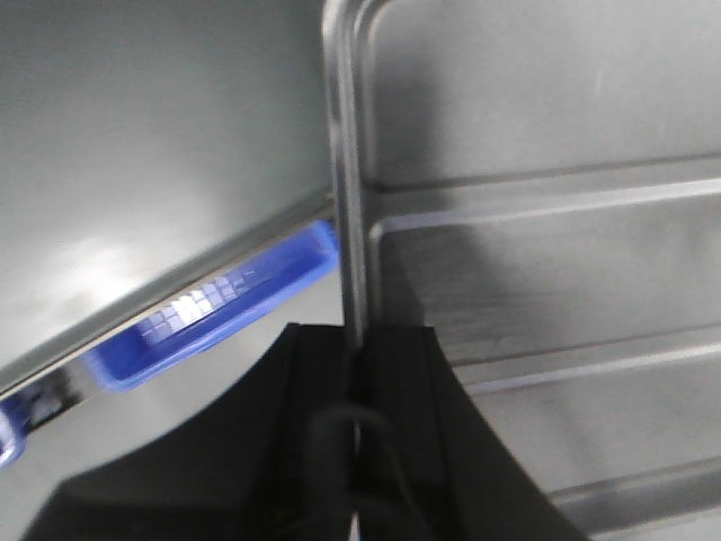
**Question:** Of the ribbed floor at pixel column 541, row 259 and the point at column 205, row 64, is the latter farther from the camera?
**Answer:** yes

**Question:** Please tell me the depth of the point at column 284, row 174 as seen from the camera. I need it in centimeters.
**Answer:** 23.3 cm.

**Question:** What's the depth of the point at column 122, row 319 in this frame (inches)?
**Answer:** Roughly 9.0 in.

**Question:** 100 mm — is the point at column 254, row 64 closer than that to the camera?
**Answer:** no

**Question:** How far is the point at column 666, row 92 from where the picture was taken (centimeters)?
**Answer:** 11.7 cm.

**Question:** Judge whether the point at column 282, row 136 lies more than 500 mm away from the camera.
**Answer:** no

